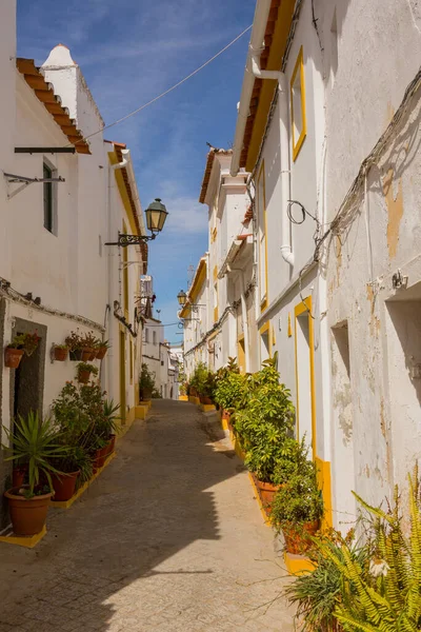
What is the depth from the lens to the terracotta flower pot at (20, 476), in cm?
711.3
